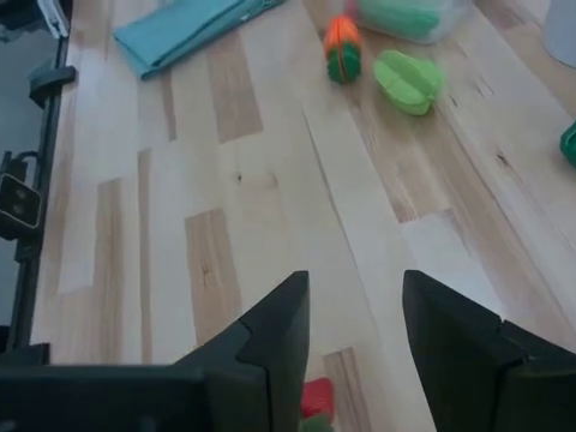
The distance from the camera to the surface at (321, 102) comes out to 40 centimetres.
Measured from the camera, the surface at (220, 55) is 47 centimetres away.
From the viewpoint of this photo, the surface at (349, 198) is 33 centimetres away.
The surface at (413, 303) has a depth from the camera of 9 centimetres.
